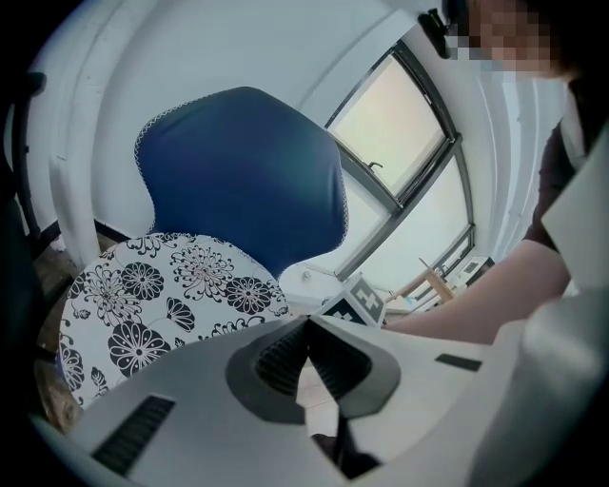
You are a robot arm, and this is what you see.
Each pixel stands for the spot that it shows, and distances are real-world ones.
Distance (the point at (219, 341), the point at (331, 260)) ... 125.4 centimeters
the point at (408, 196) observed depth ... 95.3 centimeters
farther from viewpoint the point at (219, 341) vs the point at (254, 162) ... the point at (254, 162)
more remote of the point at (331, 260) and the point at (195, 151) ... the point at (331, 260)
estimated depth of the point at (412, 261) ... 156.0 centimeters
the point at (180, 195) distance to camera ... 23.1 centimeters
